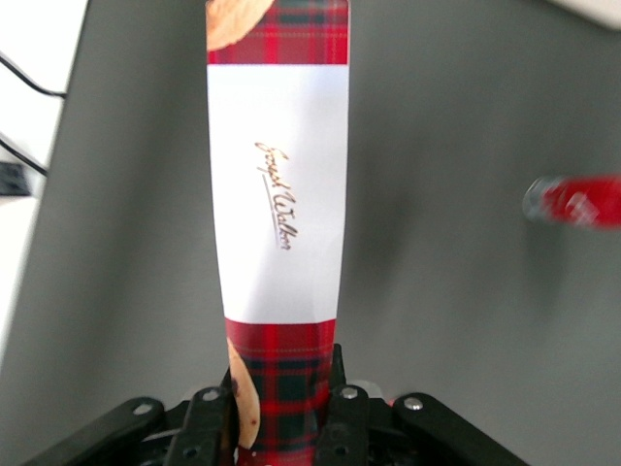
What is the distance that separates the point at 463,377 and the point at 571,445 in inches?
7.15

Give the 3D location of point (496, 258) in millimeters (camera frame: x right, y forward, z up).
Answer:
(233, 478, -26)

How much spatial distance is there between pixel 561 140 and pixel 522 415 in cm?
36.2

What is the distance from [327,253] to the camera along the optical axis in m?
0.113

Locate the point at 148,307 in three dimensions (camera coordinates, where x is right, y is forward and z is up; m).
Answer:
(-0.213, 0.486, -0.090)

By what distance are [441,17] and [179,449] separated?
50.6 cm

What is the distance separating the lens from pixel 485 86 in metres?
0.452

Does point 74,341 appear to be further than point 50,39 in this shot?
Yes

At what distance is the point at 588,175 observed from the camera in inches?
18.25

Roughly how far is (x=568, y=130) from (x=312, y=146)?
18.91 inches

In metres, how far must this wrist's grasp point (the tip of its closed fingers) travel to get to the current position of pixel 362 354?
0.353

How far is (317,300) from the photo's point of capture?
115mm

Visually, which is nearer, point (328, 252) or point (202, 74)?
point (328, 252)

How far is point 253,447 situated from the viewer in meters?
0.119

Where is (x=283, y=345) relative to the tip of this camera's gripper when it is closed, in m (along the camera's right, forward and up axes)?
(0.003, -0.049, 0.020)

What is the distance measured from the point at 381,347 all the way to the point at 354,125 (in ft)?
0.933

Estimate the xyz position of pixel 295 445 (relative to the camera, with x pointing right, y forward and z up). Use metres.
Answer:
(-0.006, 0.118, -0.065)

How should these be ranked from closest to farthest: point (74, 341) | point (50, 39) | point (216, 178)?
1. point (216, 178)
2. point (50, 39)
3. point (74, 341)

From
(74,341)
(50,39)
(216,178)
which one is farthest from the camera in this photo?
(74,341)

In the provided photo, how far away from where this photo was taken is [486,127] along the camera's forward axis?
45.8 centimetres

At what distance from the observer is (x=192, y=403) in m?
0.113

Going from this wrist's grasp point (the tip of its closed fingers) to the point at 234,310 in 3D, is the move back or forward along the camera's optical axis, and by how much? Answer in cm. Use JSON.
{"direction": "back", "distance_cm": 4.8}

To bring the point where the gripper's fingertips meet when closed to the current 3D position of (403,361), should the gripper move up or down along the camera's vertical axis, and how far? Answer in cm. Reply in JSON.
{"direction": "down", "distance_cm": 11.0}

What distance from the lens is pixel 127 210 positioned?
472mm

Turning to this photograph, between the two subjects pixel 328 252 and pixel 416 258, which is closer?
pixel 328 252

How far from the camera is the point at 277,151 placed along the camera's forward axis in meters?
0.107

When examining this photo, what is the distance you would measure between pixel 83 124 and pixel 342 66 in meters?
0.466
